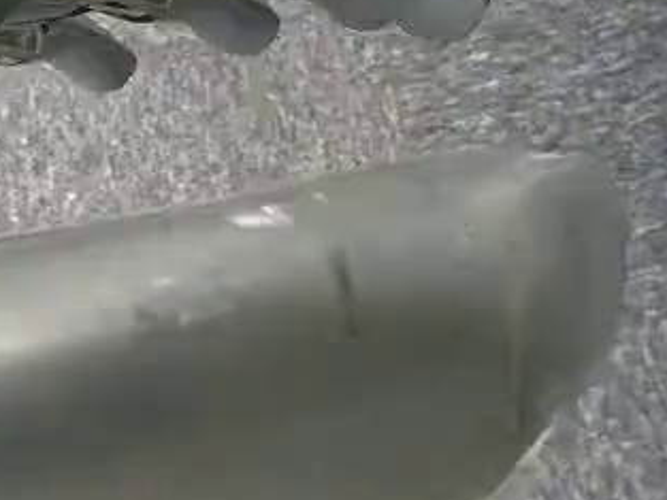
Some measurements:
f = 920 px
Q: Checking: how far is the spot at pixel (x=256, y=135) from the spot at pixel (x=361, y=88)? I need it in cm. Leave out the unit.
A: 9.9
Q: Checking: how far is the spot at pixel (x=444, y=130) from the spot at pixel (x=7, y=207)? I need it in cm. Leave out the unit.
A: 41.3
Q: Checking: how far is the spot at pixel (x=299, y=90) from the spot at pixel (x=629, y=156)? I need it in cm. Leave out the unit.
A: 27.8
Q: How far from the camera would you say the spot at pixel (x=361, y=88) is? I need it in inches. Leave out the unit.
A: 31.4
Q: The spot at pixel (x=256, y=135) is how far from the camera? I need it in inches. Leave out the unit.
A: 31.8
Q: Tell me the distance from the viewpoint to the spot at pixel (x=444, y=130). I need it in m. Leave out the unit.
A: 0.768
